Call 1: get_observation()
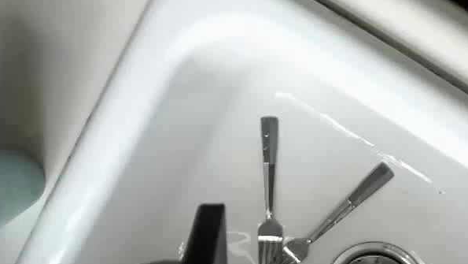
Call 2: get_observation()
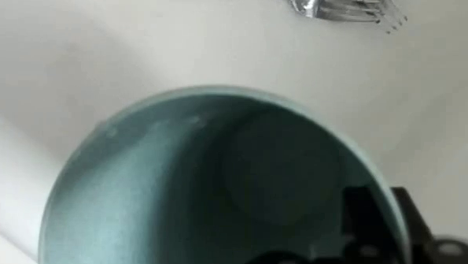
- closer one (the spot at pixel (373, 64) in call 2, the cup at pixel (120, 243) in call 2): the cup at pixel (120, 243) in call 2
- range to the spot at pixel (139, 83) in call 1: 48 centimetres
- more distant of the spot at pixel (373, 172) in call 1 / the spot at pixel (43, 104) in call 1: the spot at pixel (373, 172) in call 1
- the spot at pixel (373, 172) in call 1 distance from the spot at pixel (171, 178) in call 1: 22 centimetres
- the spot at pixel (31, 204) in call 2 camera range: 26 centimetres
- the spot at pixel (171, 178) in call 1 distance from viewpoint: 64 centimetres
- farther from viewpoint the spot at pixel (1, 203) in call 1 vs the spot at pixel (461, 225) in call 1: the spot at pixel (461, 225) in call 1
